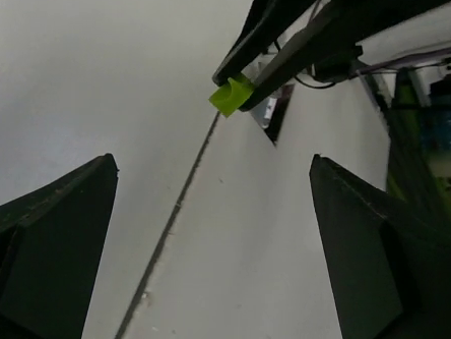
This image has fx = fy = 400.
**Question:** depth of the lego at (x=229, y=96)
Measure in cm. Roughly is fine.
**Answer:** 19 cm

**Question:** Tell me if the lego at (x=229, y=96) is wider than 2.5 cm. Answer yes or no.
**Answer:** no

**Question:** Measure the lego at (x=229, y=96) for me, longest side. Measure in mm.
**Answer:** 21 mm

